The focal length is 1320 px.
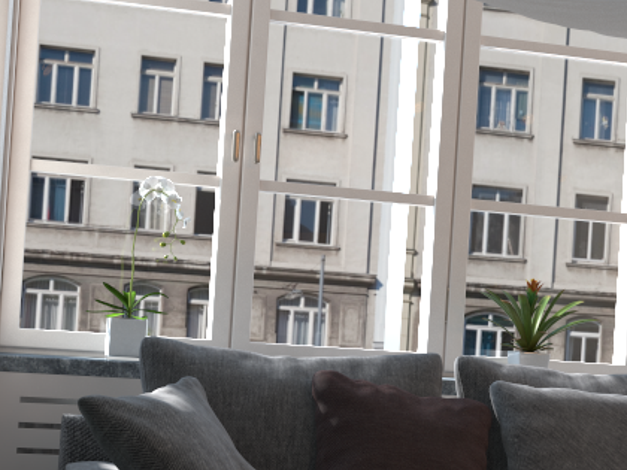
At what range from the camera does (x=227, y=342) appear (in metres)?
4.04

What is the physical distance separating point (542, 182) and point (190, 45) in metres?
17.3

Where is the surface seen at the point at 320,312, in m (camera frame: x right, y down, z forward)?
(0.30, 3.44, 58.12)

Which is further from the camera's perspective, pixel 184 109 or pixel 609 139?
pixel 184 109

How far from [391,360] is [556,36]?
52.6m

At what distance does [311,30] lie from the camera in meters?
59.3

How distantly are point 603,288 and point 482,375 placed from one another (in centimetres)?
5060

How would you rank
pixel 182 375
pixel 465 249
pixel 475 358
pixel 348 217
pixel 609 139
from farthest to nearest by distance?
pixel 348 217 > pixel 609 139 > pixel 465 249 > pixel 475 358 > pixel 182 375

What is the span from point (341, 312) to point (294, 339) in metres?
2.39

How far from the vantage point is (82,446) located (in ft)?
11.1

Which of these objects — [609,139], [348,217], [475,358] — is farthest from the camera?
[348,217]

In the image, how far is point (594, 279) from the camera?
2088 inches

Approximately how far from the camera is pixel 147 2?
407 centimetres

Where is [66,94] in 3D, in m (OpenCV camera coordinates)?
(-11.16, -6.30, 60.66)

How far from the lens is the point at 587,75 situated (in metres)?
54.0

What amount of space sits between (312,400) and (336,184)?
55277 mm

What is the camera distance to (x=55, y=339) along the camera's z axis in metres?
3.93

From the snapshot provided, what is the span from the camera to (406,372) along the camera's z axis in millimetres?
3534

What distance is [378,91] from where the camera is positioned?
5850cm

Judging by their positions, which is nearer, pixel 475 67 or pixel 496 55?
pixel 475 67

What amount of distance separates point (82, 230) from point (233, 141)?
2246 inches

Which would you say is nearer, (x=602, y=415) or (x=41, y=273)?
(x=602, y=415)

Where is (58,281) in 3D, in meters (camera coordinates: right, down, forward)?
(-11.49, 2.12, 60.03)
